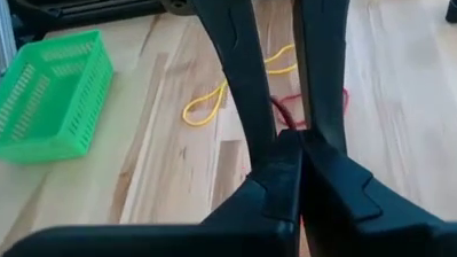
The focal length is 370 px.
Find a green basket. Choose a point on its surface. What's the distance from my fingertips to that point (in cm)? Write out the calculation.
Where the fingertips would meet: at (302, 146), depth ≈ 10.9 cm
Green basket: at (42, 98), depth ≈ 46.4 cm
Forward = object depth − fingertip depth = 46.4 − 10.9 = 35.5 cm
Right of the fingertips ≈ -29.3 cm
Down from the fingertips ≈ 0.1 cm
Straight-line distance = √(forward² + right² + down²) = √(35.5² + (-29.3)² + 0.1²) = 46.0 cm
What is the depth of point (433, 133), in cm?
32.2
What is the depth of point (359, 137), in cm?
33.6
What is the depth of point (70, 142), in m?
0.366
